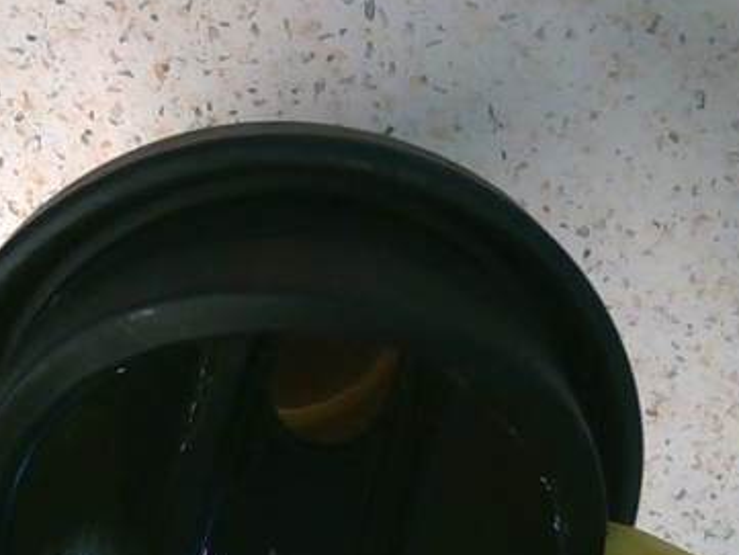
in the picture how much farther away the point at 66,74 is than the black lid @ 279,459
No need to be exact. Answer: 104 millimeters
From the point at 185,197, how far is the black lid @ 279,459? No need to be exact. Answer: 29 millimeters
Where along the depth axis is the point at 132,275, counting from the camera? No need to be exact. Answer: 75 millimeters
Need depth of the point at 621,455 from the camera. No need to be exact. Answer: 96 millimeters
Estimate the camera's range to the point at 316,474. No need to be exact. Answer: 84 millimeters
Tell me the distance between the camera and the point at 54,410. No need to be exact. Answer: 72 millimeters
